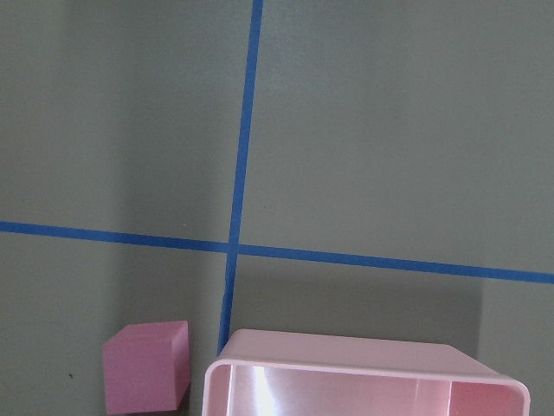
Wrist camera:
(1) How far is the pink cube at x=147, y=365 from me, looking through this camera? No need to be exact.
Solution: roughly 338 millimeters
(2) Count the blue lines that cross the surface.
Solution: There are two blue lines.
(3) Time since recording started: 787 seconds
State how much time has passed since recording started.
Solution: 787 seconds have passed since recording started.
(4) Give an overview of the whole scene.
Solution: A flat grey surface is crossed by blue lines that divide it into sections. Near the bottom edge are a pink cube and, to its right, a light pink open bin, both partly or nearly at the edge of the frame. The rest of the surface is empty.
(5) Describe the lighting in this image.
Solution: The lighting is rather dim, with soft shadows and a bright reflection inside the bin.
